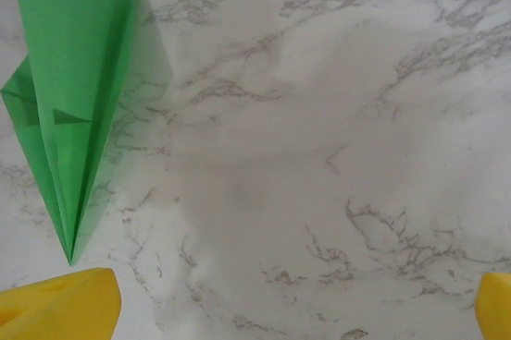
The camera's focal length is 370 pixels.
(1) Please say whether the green paper at column 60, row 96 lies to the right of the robot's hand.
A) No
B) Yes
Solution: A
(2) distance from camera to the green paper at column 60, row 96?
A) 0.143 m
B) 0.434 m
C) 0.249 m
Solution: C
